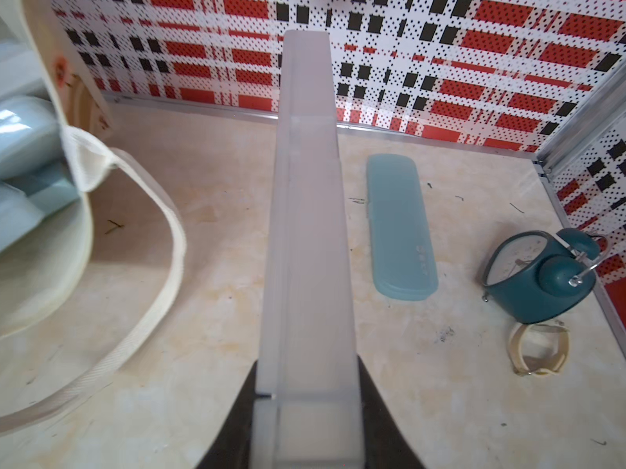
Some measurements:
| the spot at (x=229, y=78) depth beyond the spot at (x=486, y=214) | 8 centimetres. |
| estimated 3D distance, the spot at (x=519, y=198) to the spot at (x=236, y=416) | 51 centimetres. |
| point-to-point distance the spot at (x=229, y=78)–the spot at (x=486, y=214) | 49 centimetres. |
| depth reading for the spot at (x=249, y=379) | 8 centimetres. |
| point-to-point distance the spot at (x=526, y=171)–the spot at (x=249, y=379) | 56 centimetres. |
